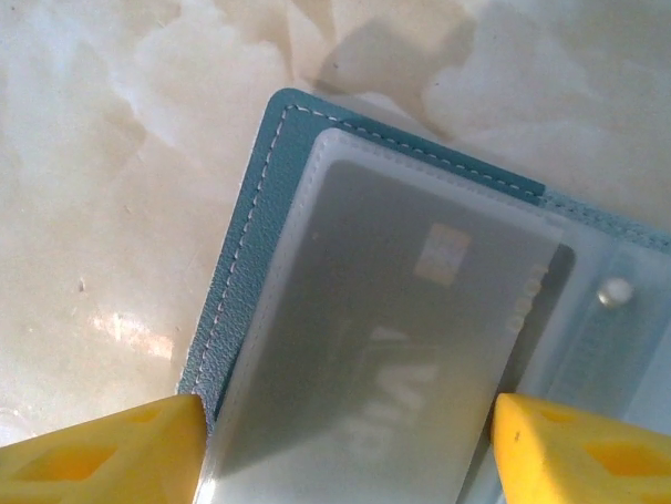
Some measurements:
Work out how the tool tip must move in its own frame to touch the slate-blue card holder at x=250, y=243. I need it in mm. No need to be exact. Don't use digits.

twenty-one millimetres left / thirty-four millimetres up / fifteen millimetres forward

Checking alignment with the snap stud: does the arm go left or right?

right

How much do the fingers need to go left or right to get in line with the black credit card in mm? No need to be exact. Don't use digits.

eleven millimetres right

